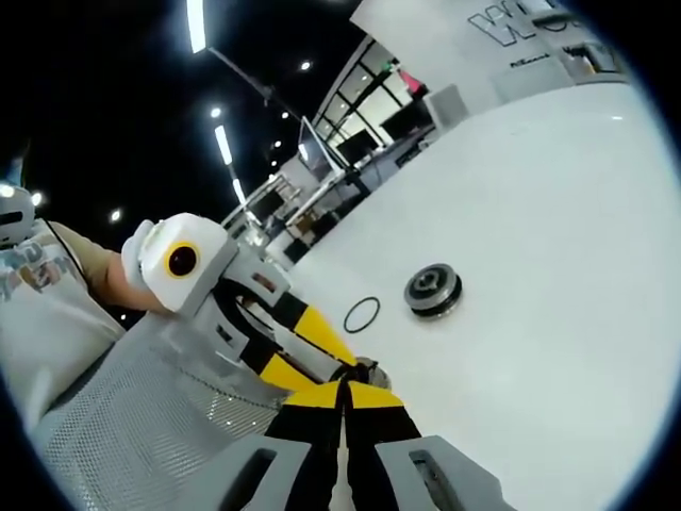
| farther from lens, the spot at x=391, y=157 or the spot at x=210, y=190 | The spot at x=210, y=190. |
| the spot at x=394, y=151 depth (from camera) | 1.87 m. |
| farther object (the spot at x=313, y=333 | the spot at x=351, y=108) | The spot at x=351, y=108. |
| distance from the spot at x=394, y=151 to the spot at x=419, y=388 | 2.17 m. |
